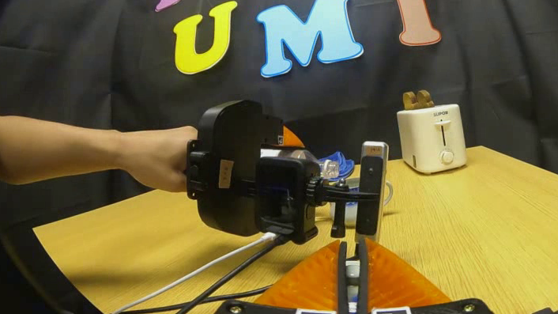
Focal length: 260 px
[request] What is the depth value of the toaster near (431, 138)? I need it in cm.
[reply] 45.8 centimetres
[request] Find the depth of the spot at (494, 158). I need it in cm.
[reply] 44.6 centimetres
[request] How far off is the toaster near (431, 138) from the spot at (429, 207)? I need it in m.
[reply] 0.209 metres
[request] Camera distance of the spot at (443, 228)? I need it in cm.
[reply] 25.3 centimetres
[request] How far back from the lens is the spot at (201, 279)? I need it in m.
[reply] 0.260 metres
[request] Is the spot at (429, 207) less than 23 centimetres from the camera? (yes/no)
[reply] No
